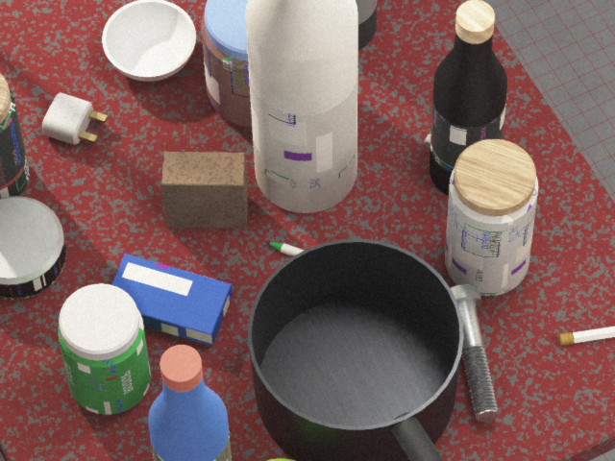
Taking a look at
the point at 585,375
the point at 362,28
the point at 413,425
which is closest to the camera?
the point at 413,425

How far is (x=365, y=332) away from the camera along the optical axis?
2127 mm

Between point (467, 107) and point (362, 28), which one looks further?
point (362, 28)

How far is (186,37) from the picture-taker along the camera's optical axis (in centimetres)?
226.3

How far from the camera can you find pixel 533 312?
213.8 cm

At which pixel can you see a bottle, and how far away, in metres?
[466,92], 2.062 metres

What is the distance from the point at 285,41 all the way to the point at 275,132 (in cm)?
12.7

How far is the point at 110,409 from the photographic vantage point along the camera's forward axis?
2.083 m

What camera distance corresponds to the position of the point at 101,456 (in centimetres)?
207.8

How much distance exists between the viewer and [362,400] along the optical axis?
82.49 inches

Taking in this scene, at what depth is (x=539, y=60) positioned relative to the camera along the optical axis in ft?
10.659

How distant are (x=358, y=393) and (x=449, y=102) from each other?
248 mm

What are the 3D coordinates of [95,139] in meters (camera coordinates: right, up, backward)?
(-0.182, 0.078, -2.214)

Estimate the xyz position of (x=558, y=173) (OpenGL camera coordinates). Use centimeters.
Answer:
(21.5, 4.9, -220.5)

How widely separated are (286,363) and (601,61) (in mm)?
1240

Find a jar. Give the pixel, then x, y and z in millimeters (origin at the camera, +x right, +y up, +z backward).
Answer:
[491, 216], at (146, 11, -2035)

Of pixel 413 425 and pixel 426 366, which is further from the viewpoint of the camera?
pixel 426 366

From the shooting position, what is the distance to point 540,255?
7.104 feet

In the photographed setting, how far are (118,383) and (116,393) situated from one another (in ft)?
0.051
